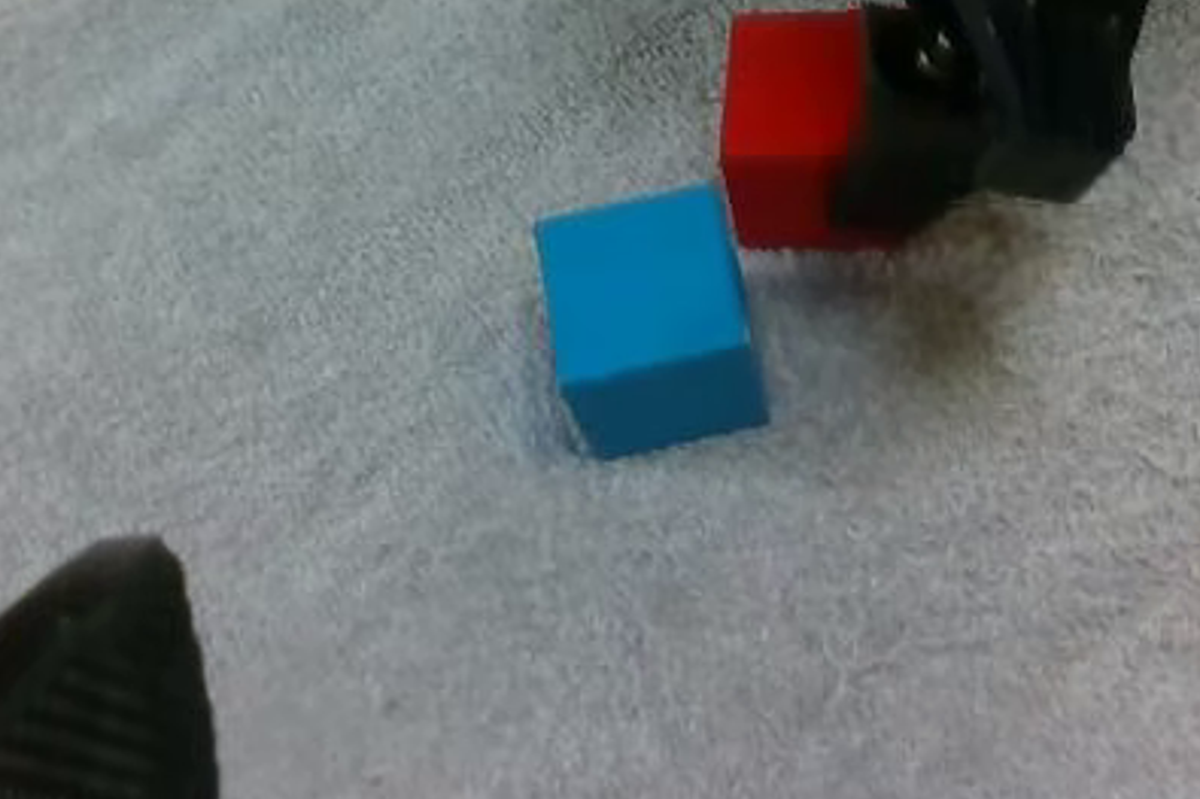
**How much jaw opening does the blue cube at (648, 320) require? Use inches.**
Approximately 1.5 inches.

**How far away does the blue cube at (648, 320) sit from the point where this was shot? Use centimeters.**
It's about 36.0 centimeters away.

